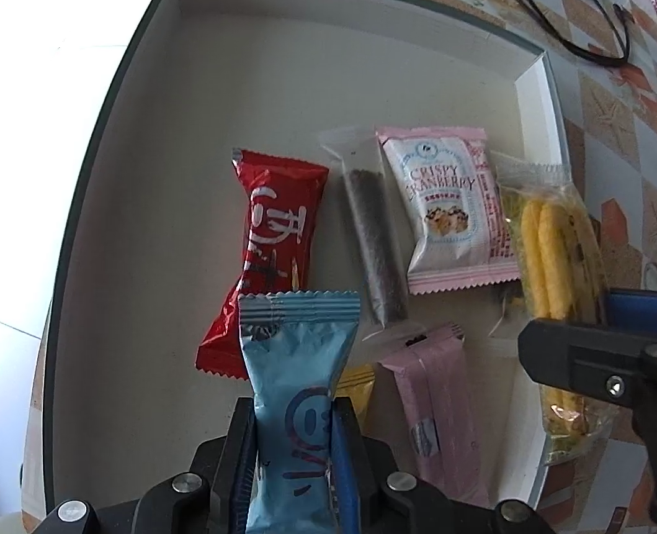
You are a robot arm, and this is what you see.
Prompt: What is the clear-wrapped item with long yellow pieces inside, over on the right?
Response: It looks like a packaged snack of yellow sticks in a clear wrapper.

Prompt: When you look at this picture and think about how far things are from the camera, which would you say is nearer, the tray seen at x=102, y=152 or the blue snack packet seen at x=294, y=419?
Response: The blue snack packet.

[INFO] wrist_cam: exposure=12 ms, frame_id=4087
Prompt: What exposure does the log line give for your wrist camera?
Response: 12 ms

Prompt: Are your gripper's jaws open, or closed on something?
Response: They are closed on a packet held between them.

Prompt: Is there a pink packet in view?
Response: Yes, there is.

